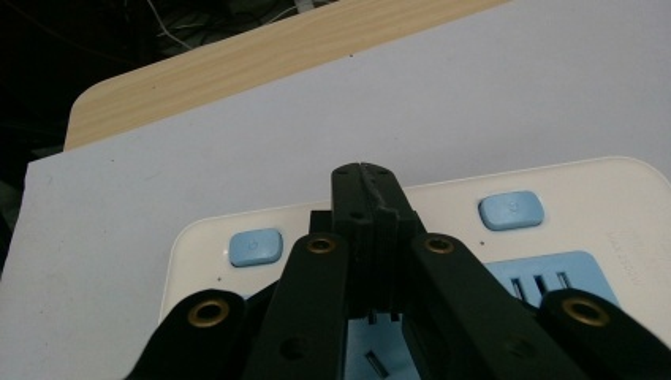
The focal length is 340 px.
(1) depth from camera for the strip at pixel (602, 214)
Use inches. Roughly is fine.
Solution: 4
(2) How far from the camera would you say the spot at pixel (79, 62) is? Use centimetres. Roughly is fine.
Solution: 97
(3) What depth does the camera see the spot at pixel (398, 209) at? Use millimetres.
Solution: 83
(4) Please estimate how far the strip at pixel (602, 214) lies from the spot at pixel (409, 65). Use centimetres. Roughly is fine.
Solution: 13
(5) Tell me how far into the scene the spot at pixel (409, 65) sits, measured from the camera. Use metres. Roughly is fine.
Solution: 0.20
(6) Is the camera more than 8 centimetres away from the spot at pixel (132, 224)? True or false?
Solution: True
